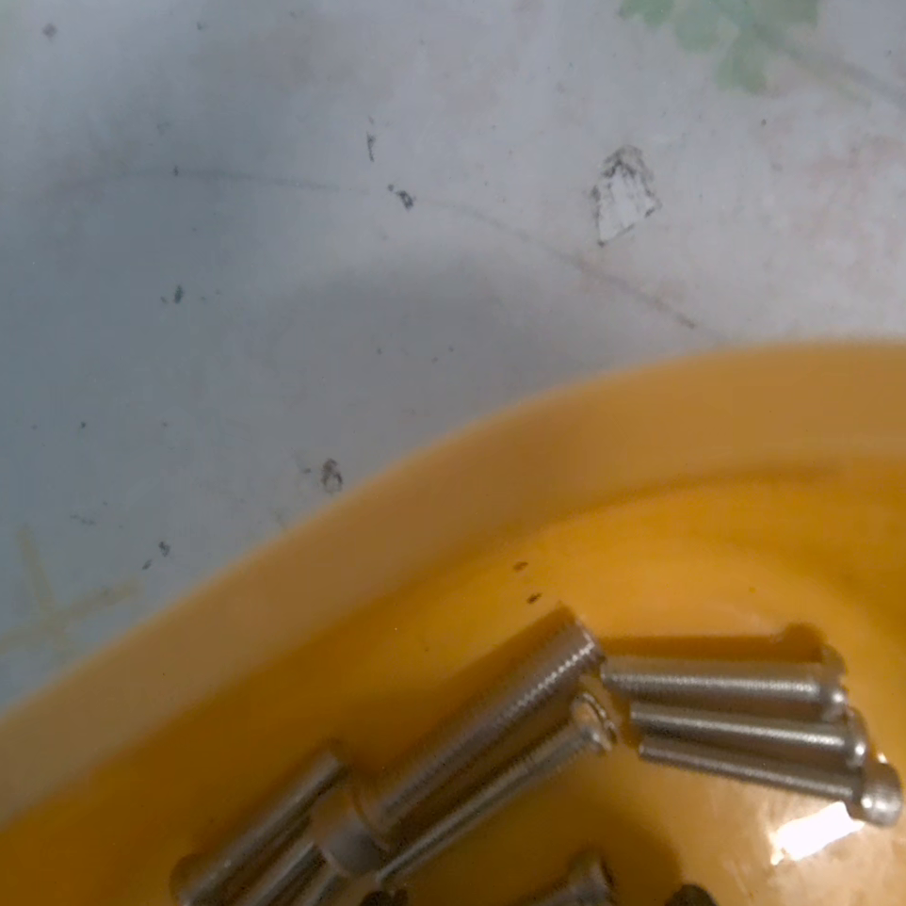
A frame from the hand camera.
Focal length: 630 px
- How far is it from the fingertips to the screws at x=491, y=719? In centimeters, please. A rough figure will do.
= 3
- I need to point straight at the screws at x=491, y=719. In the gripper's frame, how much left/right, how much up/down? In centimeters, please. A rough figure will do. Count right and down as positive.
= (-1, -3)
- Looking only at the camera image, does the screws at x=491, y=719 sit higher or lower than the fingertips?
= higher
